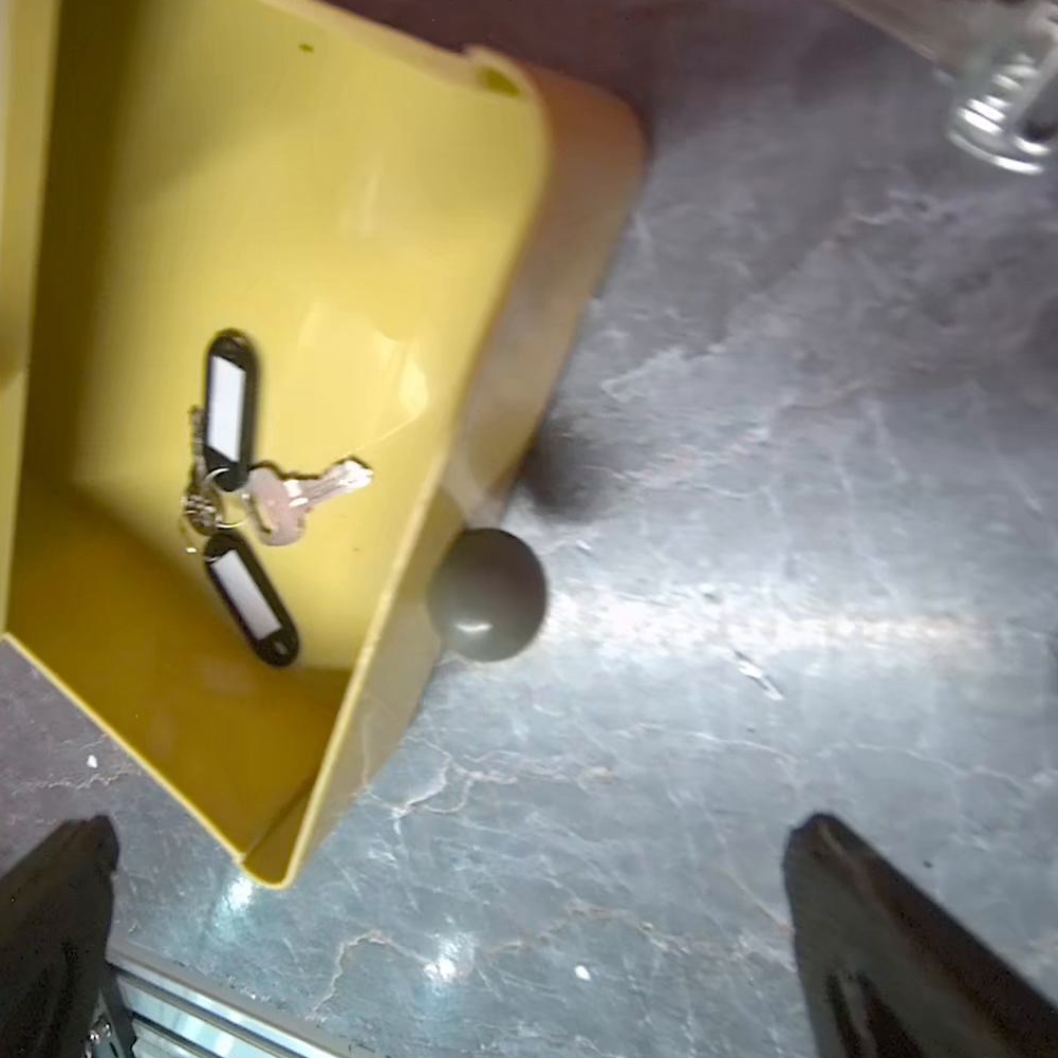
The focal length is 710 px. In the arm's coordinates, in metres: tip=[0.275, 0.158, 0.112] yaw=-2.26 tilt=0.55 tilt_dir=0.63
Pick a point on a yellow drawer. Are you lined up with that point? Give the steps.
Yellow drawer: pixel (267, 201)
Going straight down, the gripper lands at: (653, 554)
Gap right in the image ≈ -0.113 m
Gap up in the image ≈ 0.076 m
Image right, in the arm's axes = (cos(yaw), sin(yaw)) = (cos(-2.26), sin(-2.26)) = (-0.636, -0.772)
Image up, in the arm's axes = (-sin(yaw), cos(yaw)) = (0.772, -0.636)
Move = gap right × image right + gap up × image up = -0.113 × (-0.636, -0.772) + 0.076 × (0.772, -0.636) = (0.131, 0.039) m
Goal = tip + move = (0.275, 0.158) + (0.131, 0.039) = (0.406, 0.197) m
Distance to move = √(0.131² + 0.039²) = 0.137 m
Lined up (within 0.02 m)? 0.137 ≥ 0.02, so no
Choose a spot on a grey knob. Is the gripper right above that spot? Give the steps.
Grey knob: pixel (482, 594)
Going straight down, the gripper lands at: (653, 554)
Gap right in the image ≈ -0.025 m
Gap up in the image ≈ 0.002 m
Image right, in the arm's axes = (cos(yaw), sin(yaw)) = (cos(-2.26), sin(-2.26)) = (-0.636, -0.772)
Image up, in the arm's axes = (-sin(yaw), cos(yaw)) = (0.772, -0.636)
Move = gap right × image right + gap up × image up = -0.025 × (-0.636, -0.772) + 0.002 × (0.772, -0.636) = (0.017, 0.018) m
Goal = tip + move = (0.275, 0.158) + (0.017, 0.018) = (0.292, 0.176) m
Distance to move = √(0.017² + 0.018²) = 0.025 m
Lined up (within 0.02 m)? 0.025 ≥ 0.02, so no
